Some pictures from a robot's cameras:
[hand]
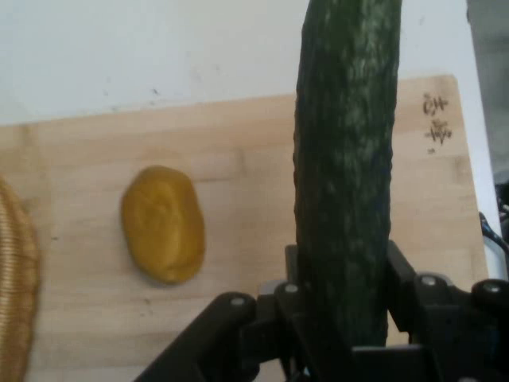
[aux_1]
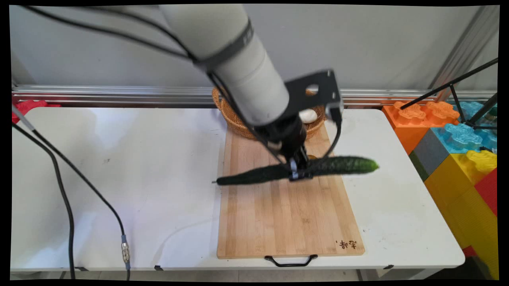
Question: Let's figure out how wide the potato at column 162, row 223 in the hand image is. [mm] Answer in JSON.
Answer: {"estimate_mm": 63}

